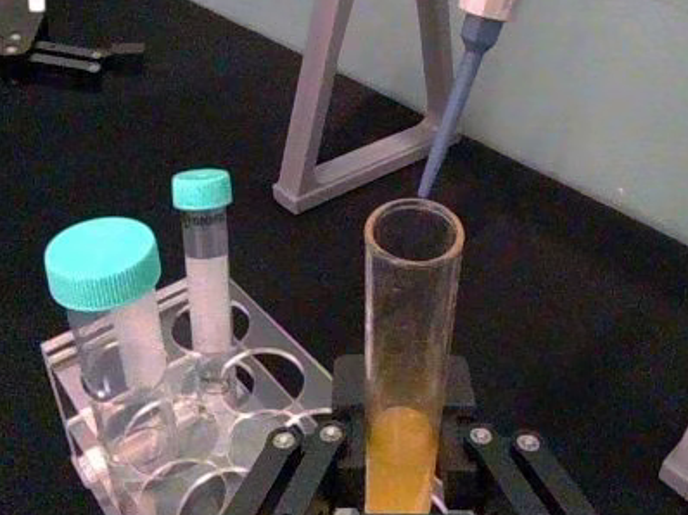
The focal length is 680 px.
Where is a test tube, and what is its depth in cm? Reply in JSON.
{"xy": [420, 294], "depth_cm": 11.8}
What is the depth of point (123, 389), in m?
0.231
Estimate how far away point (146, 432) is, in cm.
23.9
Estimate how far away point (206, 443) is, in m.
0.240
